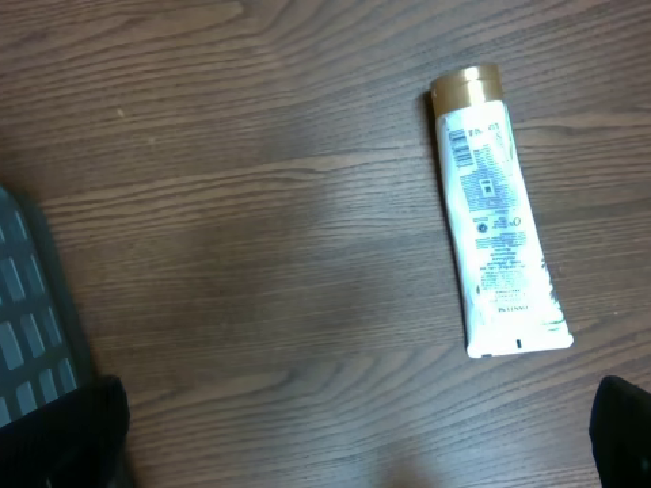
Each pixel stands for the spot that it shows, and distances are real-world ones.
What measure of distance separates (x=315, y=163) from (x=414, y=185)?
78 millimetres

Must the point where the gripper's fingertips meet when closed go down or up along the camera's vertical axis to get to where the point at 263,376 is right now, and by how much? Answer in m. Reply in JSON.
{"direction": "down", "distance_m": 0.071}

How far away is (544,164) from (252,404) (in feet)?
0.979

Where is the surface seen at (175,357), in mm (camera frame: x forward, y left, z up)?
(355, 118, -89)

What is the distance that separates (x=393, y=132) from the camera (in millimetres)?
335

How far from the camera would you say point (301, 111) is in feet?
1.103

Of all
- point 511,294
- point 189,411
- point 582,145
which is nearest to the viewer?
point 511,294

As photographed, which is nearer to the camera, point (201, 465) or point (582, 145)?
point (582, 145)

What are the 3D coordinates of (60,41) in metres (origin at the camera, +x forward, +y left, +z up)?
(0.338, 0.197, 0.151)

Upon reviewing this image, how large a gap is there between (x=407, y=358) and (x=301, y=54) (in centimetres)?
24.9

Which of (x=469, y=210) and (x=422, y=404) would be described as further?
(x=422, y=404)

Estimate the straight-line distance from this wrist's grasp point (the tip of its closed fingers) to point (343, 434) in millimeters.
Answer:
287

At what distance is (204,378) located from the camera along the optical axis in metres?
0.355

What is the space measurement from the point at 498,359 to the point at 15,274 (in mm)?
342

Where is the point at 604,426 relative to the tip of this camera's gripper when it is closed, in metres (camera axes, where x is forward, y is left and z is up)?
(-0.015, -0.048, -0.001)

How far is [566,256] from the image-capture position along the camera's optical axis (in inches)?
13.30

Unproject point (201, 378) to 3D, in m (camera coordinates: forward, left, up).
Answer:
(0.356, 0.098, -0.107)

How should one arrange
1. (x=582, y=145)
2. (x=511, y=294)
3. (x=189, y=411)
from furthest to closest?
(x=189, y=411)
(x=582, y=145)
(x=511, y=294)

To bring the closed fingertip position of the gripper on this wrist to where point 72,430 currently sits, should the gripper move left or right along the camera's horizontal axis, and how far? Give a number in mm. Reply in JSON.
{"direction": "left", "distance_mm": 49}

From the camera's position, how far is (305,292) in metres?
0.347

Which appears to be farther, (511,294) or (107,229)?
(107,229)

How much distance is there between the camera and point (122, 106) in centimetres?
34.0

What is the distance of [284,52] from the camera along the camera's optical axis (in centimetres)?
33.3

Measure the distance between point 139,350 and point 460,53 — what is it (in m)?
0.340

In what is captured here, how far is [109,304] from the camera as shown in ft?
1.158

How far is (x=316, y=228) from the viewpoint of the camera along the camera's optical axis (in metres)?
0.343

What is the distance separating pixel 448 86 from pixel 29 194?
0.321 meters
